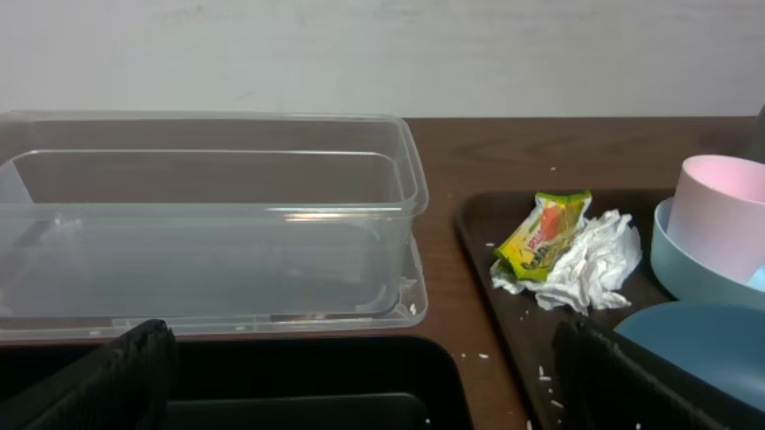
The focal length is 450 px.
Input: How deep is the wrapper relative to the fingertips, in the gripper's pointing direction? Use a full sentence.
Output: The approach depth from the fingertips to the wrapper is about 235mm.
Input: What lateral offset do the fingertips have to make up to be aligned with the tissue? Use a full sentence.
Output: Laterally, the tissue lies away from the gripper tips by 171mm right.
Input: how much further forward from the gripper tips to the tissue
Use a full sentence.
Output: The along-axis distance from the fingertips to the tissue works out to 198mm.
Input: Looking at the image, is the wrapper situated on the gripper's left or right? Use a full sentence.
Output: From the hand's current position, the wrapper is to the right.
